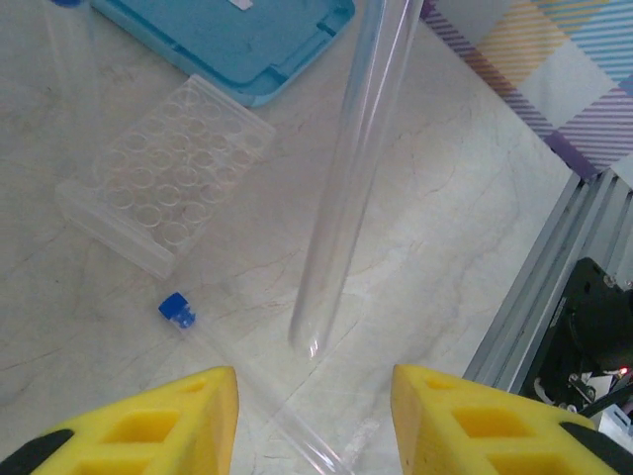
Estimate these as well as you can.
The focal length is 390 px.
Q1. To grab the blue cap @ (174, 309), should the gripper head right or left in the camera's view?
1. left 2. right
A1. 1

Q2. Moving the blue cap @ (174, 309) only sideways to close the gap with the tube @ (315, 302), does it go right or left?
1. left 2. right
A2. 2

